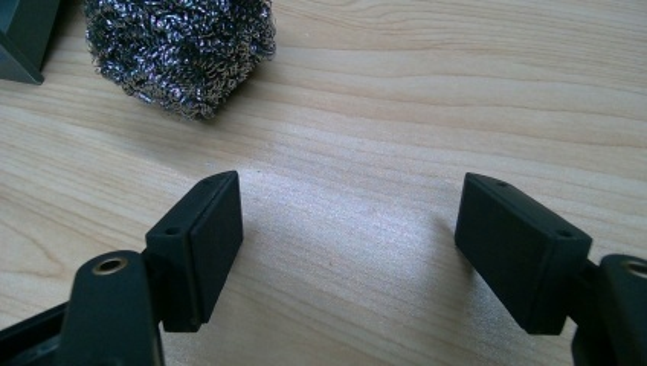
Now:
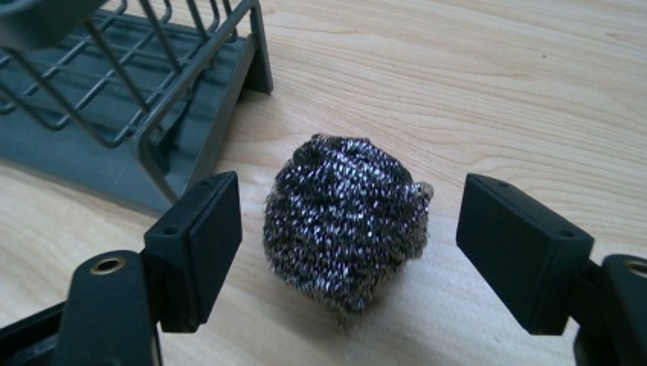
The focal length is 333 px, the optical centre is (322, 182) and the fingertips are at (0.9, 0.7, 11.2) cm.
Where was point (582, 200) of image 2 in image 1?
[453, 25]
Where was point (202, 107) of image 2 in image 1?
out of view
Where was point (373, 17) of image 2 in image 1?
out of view
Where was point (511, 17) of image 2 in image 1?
out of view
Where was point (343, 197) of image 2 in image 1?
out of view
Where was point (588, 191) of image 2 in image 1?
[459, 18]
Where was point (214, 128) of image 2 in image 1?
out of view
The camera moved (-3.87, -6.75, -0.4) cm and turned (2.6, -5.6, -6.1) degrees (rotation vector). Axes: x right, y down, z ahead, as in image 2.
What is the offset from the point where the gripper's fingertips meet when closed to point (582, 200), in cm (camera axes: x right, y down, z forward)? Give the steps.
Same point in image 1: (453, 25)
Lens distortion: small
Without the rotation = (453, 25) rotated by (-2.6, 5.6, 6.1) degrees = (505, 53)
Parallax in y = 53 - 200 = -147 px
Pixels from centre = 53 - 182 = -129 px
Depth = (focal length * move down - pixels from centre * move ahead) / parallax = (333 * (-6.75) - (-129) * (-0.4)) / (-147) = (-2247.75 - 51.6) / (-147) = -2299.35 / (-147) = 15.6 cm
Right of the camera = (x - centre x) * depth / focal length = (582 - 322) * 15.6 / 333 = 12.2 cm
Down from the camera = (y - centre y) * depth / focal length = (200 - 182) * 15.6 / 333 = 0.8 cm
Offset = (right, down, depth) - fingertips = (12.2, 0.8, 15.6) - (0.9, 0.7, 11.2) = (11.3, 0.1, 4.4) cm
Between the fingers? no
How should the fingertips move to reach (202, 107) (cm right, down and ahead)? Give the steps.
Same point in image 1: out of view, so can't triangulate
Depth by eye ~ 15.1 cm
Right of the camera = (x - centre x) * depth / focal length = (202 - 322) * 15.1 / 333 = -5.4 cm
Down from the camera = (y - centre y) * depth / focal length = (107 - 182) * 15.1 / 333 = -3.4 cm
Offset = (right, down, depth) - fingertips = (-5.4, -3.4, 15.1) - (0.9, 0.7, 11.2) = (-6.3, -4.1, 3.9) cm
Between the fingers? no
